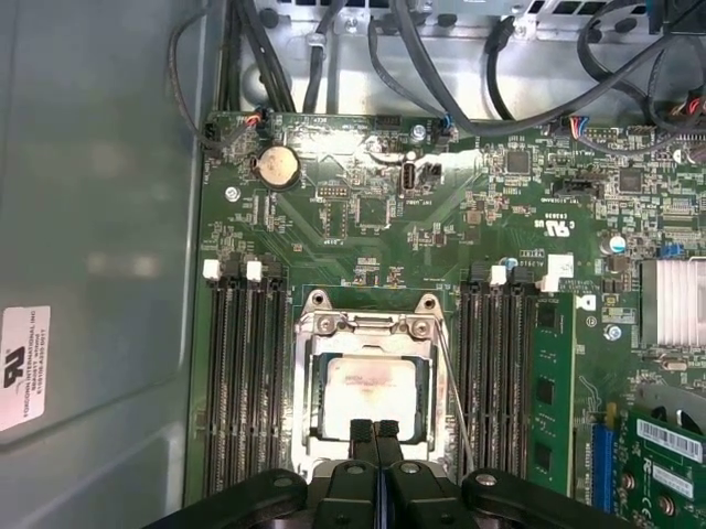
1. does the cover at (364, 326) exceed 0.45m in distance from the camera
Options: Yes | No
No
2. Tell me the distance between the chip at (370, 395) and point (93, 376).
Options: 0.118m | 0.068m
0.118m
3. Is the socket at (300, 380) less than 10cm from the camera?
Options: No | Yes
No
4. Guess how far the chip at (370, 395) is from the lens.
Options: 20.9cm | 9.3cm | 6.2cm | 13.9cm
20.9cm
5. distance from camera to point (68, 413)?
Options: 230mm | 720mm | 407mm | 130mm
130mm
